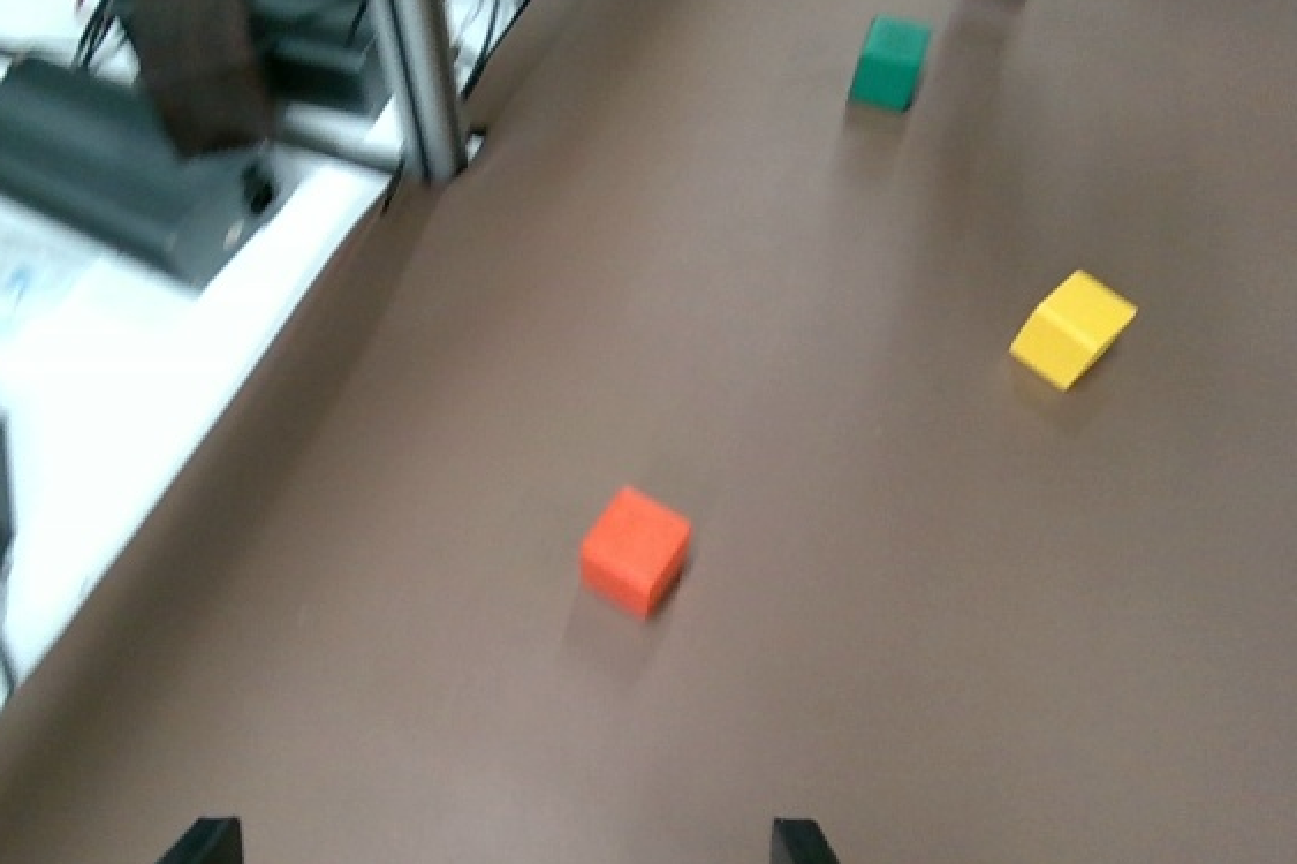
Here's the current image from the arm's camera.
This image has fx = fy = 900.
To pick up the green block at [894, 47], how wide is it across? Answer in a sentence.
The green block at [894, 47] is approximately 4.7 cm in width.
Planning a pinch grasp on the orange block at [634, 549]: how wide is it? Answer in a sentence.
The orange block at [634, 549] is roughly 5.7 cm across.
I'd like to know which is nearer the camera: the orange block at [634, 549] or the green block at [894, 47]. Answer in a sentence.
In the depth comparison of the orange block at [634, 549] and the green block at [894, 47], the closer one is the orange block.
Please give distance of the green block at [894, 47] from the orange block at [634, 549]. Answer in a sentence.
The vector from the green block at [894, 47] to the orange block at [634, 549] has a length of 50.1 cm.
